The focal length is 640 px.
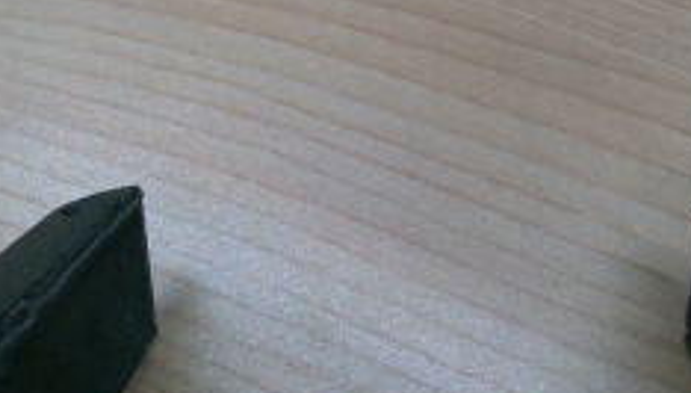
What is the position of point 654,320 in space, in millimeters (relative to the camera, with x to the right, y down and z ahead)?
(48, 19, 98)

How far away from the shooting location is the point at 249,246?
0.105 meters

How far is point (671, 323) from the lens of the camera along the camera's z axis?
0.320ft

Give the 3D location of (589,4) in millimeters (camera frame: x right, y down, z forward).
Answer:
(49, -39, 126)

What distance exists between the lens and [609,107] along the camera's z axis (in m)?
0.115

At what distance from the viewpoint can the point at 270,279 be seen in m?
0.103

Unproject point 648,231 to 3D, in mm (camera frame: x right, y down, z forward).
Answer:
(50, 6, 104)

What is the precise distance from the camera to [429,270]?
10.3cm

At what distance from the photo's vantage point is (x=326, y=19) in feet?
0.414

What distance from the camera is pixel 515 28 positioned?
12.4 centimetres

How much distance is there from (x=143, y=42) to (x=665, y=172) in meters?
0.099

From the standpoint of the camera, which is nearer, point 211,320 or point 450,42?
point 211,320

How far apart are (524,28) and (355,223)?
0.053 meters

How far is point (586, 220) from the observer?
10.5 cm

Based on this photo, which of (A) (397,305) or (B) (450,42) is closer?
(A) (397,305)

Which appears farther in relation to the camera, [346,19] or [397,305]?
[346,19]

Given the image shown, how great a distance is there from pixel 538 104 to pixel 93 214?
0.256 feet

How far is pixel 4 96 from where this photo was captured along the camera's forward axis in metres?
0.120

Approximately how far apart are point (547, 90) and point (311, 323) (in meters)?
0.060

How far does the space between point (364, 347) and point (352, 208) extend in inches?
0.91
